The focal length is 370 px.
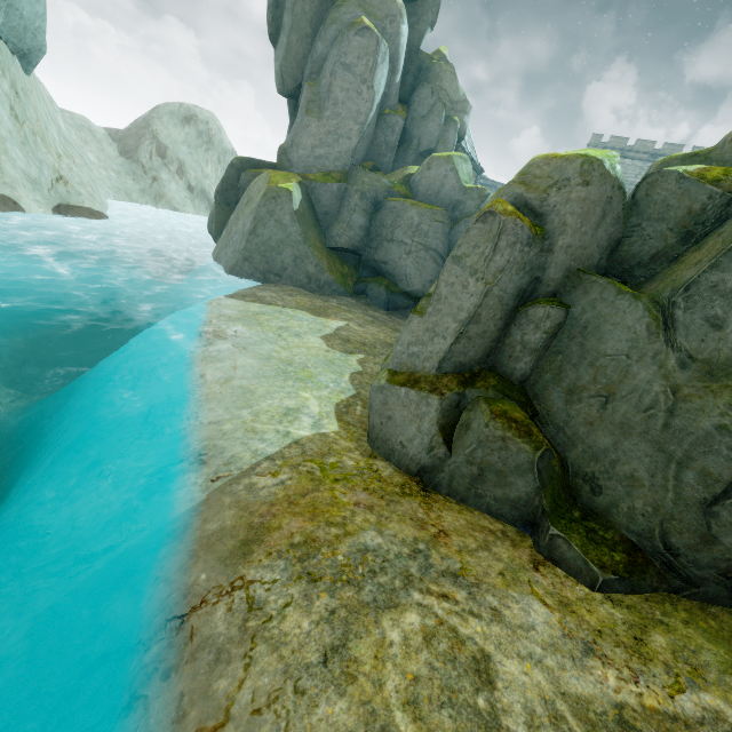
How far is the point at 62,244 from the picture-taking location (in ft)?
70.6

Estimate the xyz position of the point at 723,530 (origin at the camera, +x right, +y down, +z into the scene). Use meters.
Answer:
(4.15, 1.90, 4.25)

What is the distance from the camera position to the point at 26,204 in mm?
21000

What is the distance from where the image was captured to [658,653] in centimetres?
387

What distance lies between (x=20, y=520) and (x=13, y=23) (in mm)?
30942

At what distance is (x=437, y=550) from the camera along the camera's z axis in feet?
15.5

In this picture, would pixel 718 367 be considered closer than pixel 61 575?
Yes

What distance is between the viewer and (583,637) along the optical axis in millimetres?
3902

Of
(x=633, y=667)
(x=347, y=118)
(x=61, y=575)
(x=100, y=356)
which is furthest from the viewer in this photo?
(x=347, y=118)

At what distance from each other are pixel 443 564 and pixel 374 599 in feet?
3.45

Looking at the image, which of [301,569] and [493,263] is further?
[493,263]

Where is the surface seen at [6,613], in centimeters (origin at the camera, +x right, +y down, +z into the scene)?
(-450, 309, 457)

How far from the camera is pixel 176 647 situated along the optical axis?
148 inches

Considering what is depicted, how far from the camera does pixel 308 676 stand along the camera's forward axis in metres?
3.28

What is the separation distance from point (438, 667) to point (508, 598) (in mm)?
1296

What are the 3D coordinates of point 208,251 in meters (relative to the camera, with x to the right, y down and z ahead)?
(-19.90, -14.55, 46.31)

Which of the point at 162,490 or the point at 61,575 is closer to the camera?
the point at 61,575

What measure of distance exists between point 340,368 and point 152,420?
5163mm

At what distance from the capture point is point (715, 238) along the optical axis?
498 cm

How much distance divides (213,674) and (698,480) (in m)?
5.76

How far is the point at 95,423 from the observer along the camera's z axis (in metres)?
7.89

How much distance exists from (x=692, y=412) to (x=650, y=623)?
2.53m

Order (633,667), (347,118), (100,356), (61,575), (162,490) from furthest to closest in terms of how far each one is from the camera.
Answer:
(347,118) > (100,356) > (162,490) > (61,575) > (633,667)
